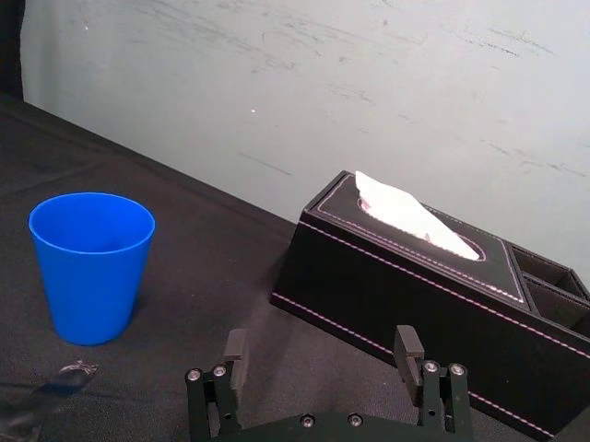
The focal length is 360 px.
1. Taking depth into account, what's the distance between the black leather tissue box near <420, 298> and the blue cup near <90, 265> (cm)?
21.3 centimetres
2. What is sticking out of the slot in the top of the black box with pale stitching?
A white tissue is sticking out of the slot.
3. In this picture, how far from the camera is the black leather tissue box near <420, 298> (cm)?
26.3 centimetres
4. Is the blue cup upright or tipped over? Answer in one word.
Upright
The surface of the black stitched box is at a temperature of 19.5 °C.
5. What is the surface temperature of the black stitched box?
The surface temperature of the black stitched box is 19.5 °C.
6. Which is closer: the blue cup near <90, 265>, the surface at <573, 376>?
the blue cup near <90, 265>
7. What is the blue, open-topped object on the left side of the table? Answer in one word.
Cup
8. Which one is farther, camera-wise: the surface at <41, 317> or the surface at <149, 192>?
the surface at <149, 192>
